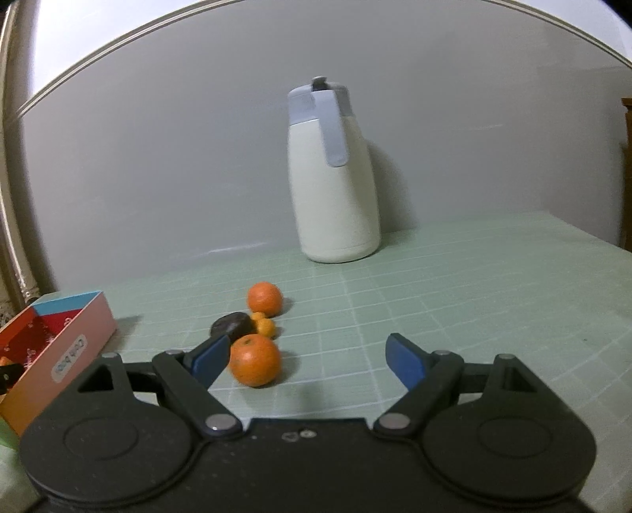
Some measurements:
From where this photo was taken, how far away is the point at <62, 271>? 60.1 centimetres.
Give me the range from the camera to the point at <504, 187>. 51.9 centimetres.
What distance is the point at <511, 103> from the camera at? 45.3 centimetres.
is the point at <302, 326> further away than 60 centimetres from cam No.
